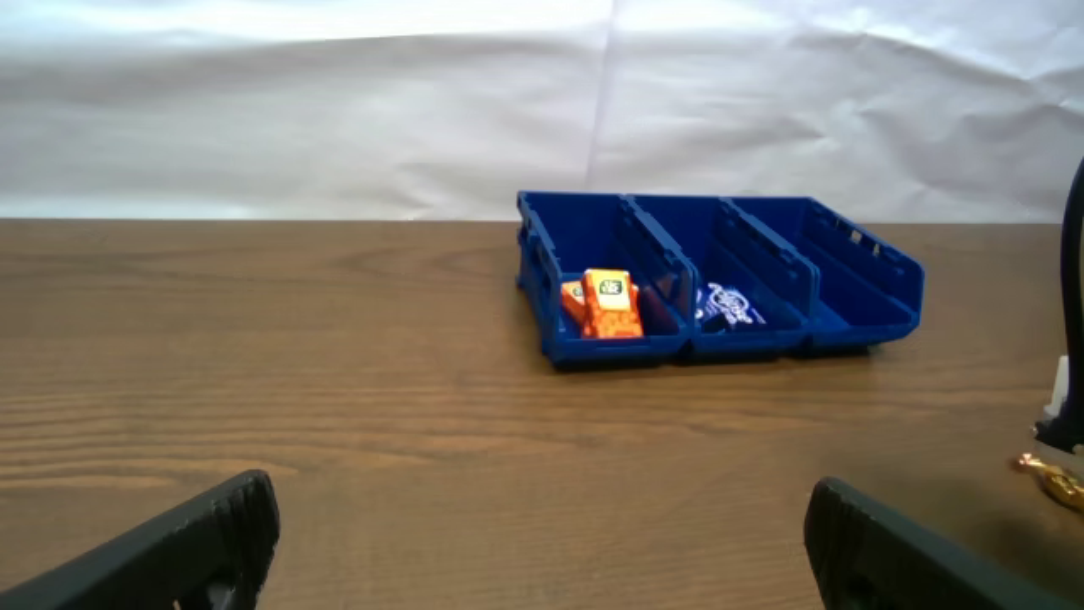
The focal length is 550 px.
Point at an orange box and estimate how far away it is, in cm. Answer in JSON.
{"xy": [612, 293], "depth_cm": 41.3}
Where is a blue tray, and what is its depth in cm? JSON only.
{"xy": [859, 293], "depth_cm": 47.1}
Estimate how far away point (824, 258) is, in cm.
51.2
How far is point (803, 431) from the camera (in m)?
0.373
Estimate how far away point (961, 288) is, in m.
0.587
